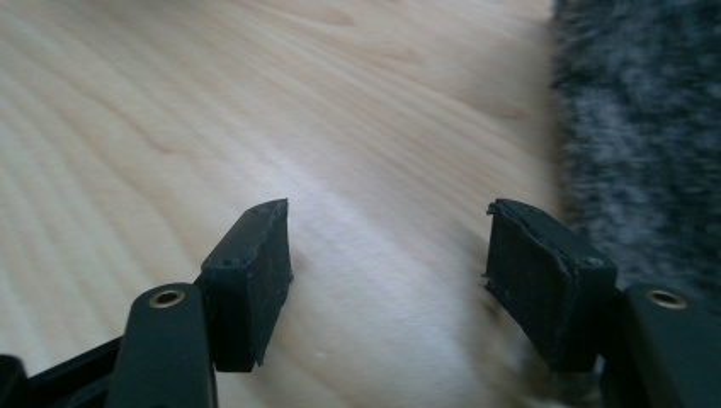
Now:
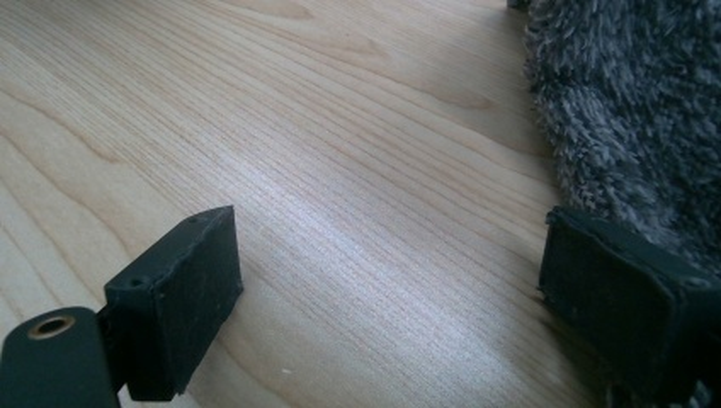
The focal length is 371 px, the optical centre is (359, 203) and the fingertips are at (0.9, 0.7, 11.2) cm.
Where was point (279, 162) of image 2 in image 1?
[319, 160]
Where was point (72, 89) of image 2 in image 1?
[130, 84]
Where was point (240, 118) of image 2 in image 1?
[284, 117]
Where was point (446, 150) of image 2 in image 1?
[477, 157]
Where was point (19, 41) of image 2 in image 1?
[84, 39]
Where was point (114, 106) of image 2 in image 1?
[168, 101]
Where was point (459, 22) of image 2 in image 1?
[496, 34]
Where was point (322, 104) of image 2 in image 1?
[360, 107]
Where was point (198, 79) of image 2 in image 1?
[245, 78]
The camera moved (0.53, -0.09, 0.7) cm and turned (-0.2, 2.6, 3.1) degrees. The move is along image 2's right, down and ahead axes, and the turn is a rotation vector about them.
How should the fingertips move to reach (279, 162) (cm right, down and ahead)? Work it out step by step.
In image 1: (319, 160)
Lens distortion: small
With the camera's turn undone = (319, 160) rotated by (0.2, -2.6, -3.1) degrees = (300, 161)
Parallax in x = 300 - 279 = 21 px
Pixels from centre = 300 - 359 = -59 px
Depth = (focal length * move right - pixels from centre * move ahead) / parallax = (371 * 0.53 - (-59) * 0.7) / 21 = (196.63 - (-41.3)) / 21 = 237.93 / 21 = 11.3 cm
Right of the camera = (x - centre x) * depth / focal length = (279 - 359) * 11.3 / 371 = -2.4 cm
Down from the camera = (y - centre y) * depth / focal length = (162 - 203) * 11.3 / 371 = -1.2 cm
Offset = (right, down, depth) - fingertips = (-2.4, -1.2, 11.3) - (0.9, 0.7, 11.2) = (-3.3, -1.9, 0.1) cm
Would closing now pinch that exact spot? maybe
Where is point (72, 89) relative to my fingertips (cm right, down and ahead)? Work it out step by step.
In image 1: (130, 84)
Lens distortion: small
With the camera's turn undone = (130, 84) rotated by (0.2, -2.6, -3.1) degrees = (99, 92)
Parallax in x = 99 - 72 = 27 px
Pixels from centre = 99 - 359 = -260 px
Depth = (focal length * move right - pixels from centre * move ahead) / parallax = (371 * 0.53 - (-260) * 0.7) / 27 = (196.63 - (-182)) / 27 = 378.63 / 27 = 14.0 cm
Right of the camera ≈ -11.0 cm
Down from the camera ≈ -4.4 cm
Offset = (right, down, depth) - fingertips = (-11.0, -4.4, 14.0) - (0.9, 0.7, 11.2) = (-11.9, -5.1, 2.8) cm
Would closing now pinch that exact spot? no
